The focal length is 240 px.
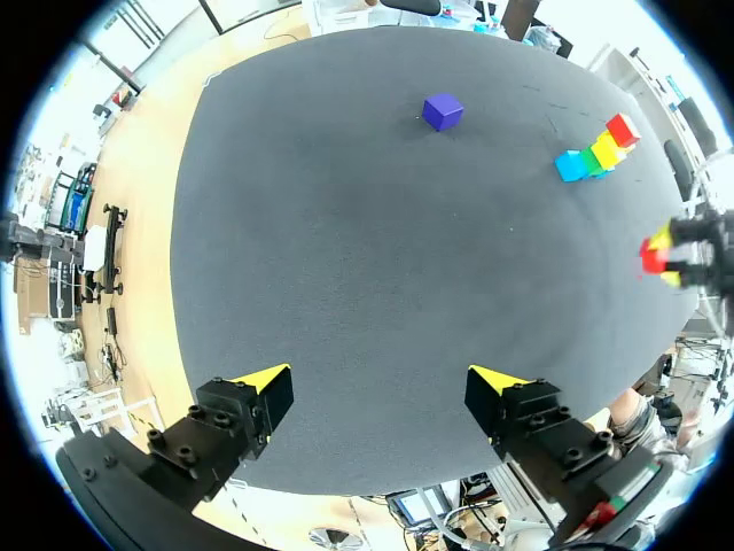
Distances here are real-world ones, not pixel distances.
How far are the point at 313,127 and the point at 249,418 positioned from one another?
27.9 centimetres

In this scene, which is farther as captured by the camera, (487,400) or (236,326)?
(236,326)

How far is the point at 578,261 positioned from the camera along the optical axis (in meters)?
0.210

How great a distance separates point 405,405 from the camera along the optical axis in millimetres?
208

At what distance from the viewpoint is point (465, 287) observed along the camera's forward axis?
0.699ft

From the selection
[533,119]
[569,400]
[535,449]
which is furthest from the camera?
[533,119]

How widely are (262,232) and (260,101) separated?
205mm

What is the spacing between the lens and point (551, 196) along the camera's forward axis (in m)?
0.217

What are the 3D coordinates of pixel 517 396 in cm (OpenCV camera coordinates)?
(4.8, 4.0, 6.6)

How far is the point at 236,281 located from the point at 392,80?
1.009 feet

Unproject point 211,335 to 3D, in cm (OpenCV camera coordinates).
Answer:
(-18.6, 6.2, 21.9)

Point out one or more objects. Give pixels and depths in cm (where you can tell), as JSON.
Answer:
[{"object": "stacked red cube", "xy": [622, 129]}, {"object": "yellow cube", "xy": [607, 148]}, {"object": "blue cube", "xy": [570, 167], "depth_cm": 19.7}, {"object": "table", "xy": [345, 288], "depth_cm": 21.7}]

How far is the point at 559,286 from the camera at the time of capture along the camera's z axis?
20.9 cm

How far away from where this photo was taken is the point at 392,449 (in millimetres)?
205

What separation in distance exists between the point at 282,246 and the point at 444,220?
158mm

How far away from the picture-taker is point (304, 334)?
0.708ft

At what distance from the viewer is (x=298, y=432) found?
21.0 centimetres

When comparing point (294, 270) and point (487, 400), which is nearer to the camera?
point (487, 400)
